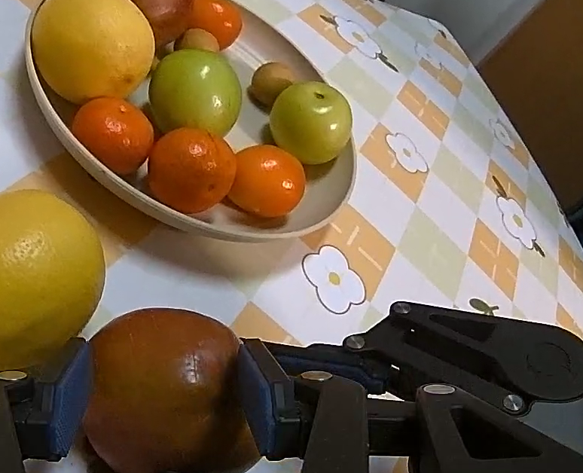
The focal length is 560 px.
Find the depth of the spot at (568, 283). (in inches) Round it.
approximately 19 inches

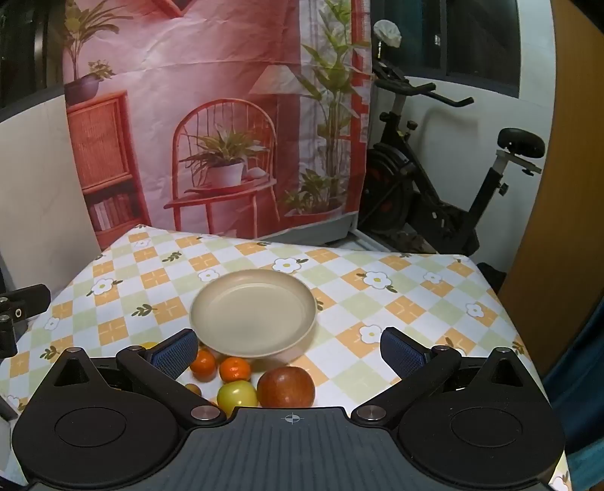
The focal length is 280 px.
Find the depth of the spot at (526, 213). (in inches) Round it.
approximately 38 inches

